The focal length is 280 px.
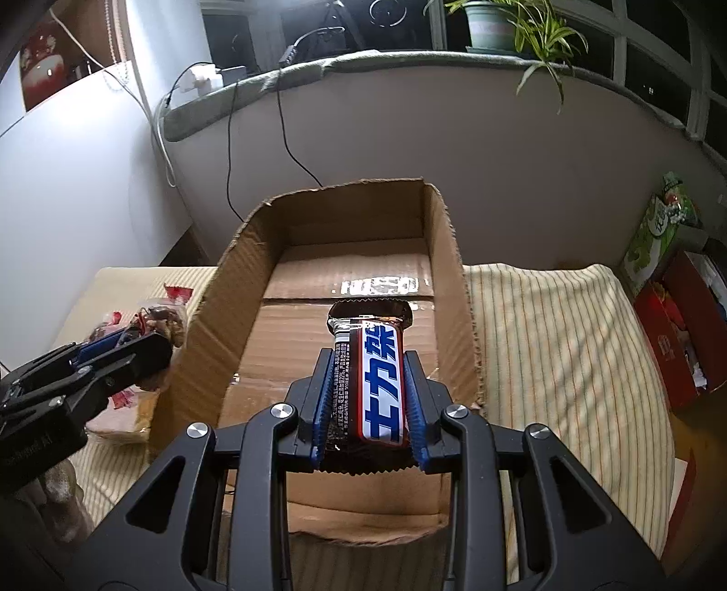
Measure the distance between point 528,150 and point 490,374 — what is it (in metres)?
0.443

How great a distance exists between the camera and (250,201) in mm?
587

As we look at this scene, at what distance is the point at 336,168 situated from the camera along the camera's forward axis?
20.18 inches

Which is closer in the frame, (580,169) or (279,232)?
(279,232)

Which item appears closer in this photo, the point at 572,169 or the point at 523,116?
the point at 523,116

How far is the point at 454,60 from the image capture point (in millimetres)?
325

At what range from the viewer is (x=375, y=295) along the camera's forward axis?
235 mm

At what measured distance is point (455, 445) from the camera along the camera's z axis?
68 millimetres

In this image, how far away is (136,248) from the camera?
496mm

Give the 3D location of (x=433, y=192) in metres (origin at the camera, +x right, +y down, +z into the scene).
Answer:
(0.060, -0.082, 0.231)

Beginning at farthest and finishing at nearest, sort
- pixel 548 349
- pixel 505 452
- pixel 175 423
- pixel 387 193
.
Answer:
pixel 387 193 → pixel 548 349 → pixel 175 423 → pixel 505 452

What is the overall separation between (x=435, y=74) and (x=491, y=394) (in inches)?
18.10

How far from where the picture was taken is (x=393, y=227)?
10.85 inches

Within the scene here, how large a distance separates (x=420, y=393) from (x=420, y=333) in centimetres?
11.9

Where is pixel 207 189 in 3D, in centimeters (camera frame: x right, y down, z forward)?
(-38.3, -23.6, 57.6)

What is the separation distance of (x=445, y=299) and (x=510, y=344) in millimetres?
66

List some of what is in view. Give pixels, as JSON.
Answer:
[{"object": "potted plant", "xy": [491, 22]}]

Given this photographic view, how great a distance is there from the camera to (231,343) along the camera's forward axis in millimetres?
202
